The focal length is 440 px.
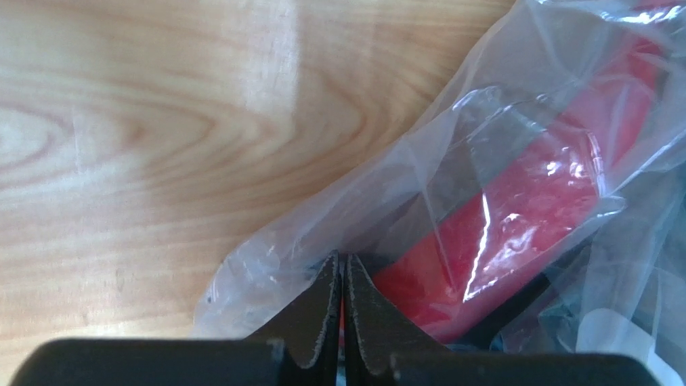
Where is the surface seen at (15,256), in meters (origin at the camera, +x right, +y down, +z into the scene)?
(-0.094, 0.018, 0.124)

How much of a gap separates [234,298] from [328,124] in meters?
0.071

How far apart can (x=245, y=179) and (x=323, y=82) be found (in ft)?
0.128

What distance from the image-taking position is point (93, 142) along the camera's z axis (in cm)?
11.6

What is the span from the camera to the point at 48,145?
112 mm

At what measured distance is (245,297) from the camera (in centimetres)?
15.7

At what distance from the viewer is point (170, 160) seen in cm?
12.7

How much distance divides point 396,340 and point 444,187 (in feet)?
0.245

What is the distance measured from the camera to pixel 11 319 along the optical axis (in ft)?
0.443

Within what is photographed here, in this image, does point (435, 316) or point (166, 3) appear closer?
point (166, 3)

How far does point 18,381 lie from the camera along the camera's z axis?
32 millimetres

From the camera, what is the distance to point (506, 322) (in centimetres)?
15.5

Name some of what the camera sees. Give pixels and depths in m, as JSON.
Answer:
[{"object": "red chili", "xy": [526, 199], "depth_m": 0.138}]

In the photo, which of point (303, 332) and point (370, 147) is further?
point (370, 147)

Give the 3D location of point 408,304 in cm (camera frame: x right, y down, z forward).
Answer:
(2.1, 3.5, 13.7)

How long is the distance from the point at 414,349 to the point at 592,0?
145 mm

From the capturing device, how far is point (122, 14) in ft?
0.337

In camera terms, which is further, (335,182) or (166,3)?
(335,182)
